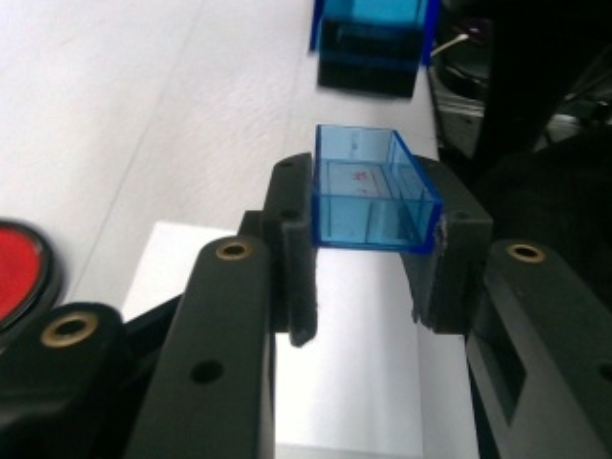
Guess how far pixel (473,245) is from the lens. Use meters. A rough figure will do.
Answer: Roughly 0.08 meters.
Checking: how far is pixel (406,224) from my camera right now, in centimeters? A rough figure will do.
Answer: The camera is 9 centimeters from pixel (406,224).
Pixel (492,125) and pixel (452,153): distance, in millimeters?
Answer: 69 millimeters or so.
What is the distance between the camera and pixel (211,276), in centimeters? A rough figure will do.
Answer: Its depth is about 7 centimeters.
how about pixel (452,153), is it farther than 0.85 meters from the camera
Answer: No.
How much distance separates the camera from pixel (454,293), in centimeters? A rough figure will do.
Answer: It's about 9 centimeters away.
